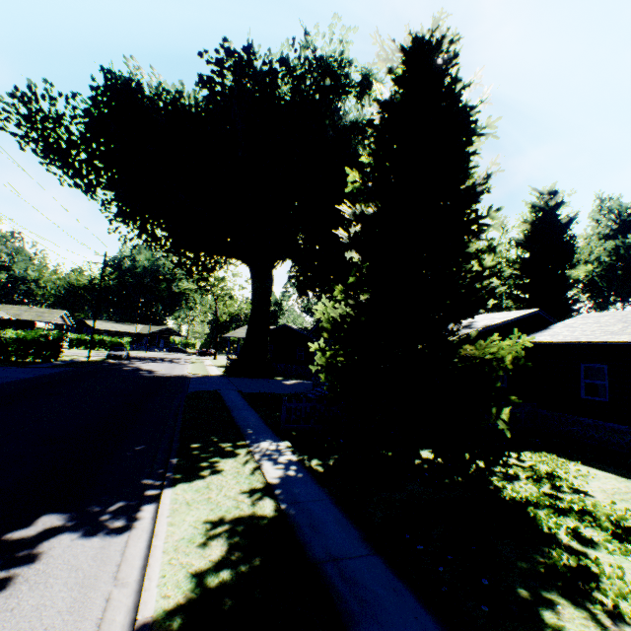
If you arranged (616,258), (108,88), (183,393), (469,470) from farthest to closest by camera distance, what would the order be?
(616,258)
(108,88)
(183,393)
(469,470)

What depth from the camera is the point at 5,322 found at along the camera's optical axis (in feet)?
155

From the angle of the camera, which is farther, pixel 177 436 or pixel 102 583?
pixel 177 436

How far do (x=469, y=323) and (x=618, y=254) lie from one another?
1565 inches

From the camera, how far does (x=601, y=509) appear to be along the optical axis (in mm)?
7246

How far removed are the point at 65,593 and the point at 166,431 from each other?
7319 millimetres

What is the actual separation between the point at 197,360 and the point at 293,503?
52.0 metres

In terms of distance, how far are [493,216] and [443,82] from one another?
4.22 meters

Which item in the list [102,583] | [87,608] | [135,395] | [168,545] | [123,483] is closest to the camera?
[87,608]

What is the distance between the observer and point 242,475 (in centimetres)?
725

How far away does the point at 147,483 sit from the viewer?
6.73m

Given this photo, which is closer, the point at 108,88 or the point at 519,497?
the point at 519,497

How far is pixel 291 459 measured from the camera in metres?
8.58

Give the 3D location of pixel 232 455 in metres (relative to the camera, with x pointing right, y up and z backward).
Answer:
(-2.26, -3.79, -8.57)

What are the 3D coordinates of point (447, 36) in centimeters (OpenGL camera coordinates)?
(418, 884, -1001)

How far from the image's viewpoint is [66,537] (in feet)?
15.5

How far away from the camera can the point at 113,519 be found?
17.4 ft

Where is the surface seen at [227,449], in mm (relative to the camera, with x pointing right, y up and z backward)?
(-2524, -3821, -9023)

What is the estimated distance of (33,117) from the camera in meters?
26.3

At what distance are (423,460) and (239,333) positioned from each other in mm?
42284

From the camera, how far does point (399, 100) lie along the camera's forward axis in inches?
351

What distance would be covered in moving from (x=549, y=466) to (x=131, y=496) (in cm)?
1182

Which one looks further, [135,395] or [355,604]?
[135,395]
